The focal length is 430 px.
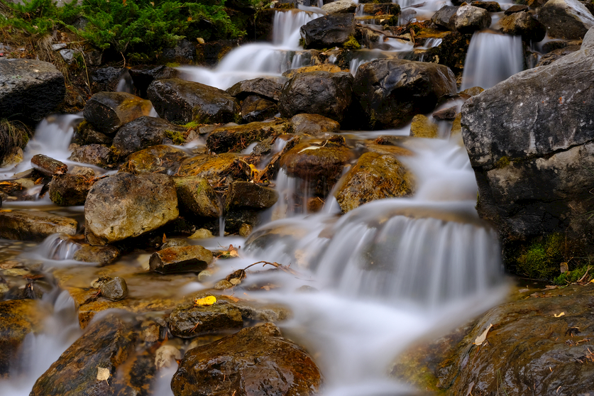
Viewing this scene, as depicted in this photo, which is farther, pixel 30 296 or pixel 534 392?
pixel 30 296

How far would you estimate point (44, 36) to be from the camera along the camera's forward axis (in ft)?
26.9

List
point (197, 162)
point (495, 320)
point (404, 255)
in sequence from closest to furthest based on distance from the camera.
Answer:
point (495, 320)
point (404, 255)
point (197, 162)

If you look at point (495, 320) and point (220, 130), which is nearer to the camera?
point (495, 320)

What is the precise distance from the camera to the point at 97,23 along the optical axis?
782cm

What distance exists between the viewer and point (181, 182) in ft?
16.7

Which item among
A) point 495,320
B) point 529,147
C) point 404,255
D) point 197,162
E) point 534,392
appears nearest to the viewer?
point 534,392

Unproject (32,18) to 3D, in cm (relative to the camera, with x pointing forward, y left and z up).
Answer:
(824, 530, 359)

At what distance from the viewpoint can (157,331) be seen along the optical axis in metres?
3.17

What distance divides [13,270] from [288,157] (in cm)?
310

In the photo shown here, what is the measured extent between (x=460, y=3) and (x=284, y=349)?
35.4 feet

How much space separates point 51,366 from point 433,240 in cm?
311

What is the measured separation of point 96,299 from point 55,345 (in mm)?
454

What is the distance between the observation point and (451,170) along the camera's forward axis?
494cm

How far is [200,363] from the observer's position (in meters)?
2.68

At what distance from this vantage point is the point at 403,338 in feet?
10.4

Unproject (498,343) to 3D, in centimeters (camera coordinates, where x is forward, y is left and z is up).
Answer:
(237, -107, -77)

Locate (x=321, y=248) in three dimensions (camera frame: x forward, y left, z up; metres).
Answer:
(4.26, -0.24, -0.49)

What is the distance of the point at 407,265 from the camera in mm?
3742

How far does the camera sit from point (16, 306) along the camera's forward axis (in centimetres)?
342

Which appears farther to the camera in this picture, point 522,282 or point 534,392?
point 522,282

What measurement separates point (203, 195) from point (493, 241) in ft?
10.1

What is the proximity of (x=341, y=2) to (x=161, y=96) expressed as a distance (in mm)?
6191
